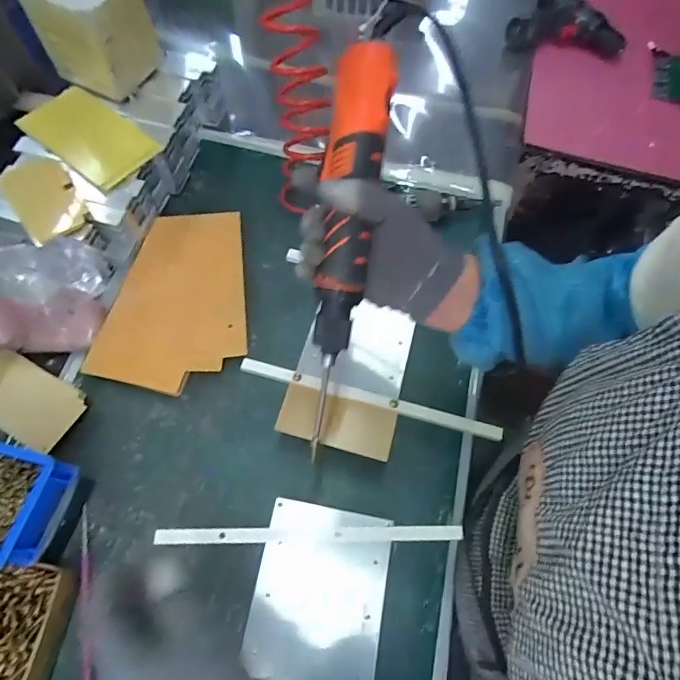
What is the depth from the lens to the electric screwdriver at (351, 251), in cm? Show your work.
Opposite edges: (379, 41), (313, 460)
Actual span across the view ≈ 33.5 cm
Apparent span = √((379 − 313)² + (460 − 41)²) = 424 px
Focal length ≈ 440 px
Distance from the camera = focal length × actual span ÷ apparent span = 440 × 33.5 ÷ 424 = 34.8 cm
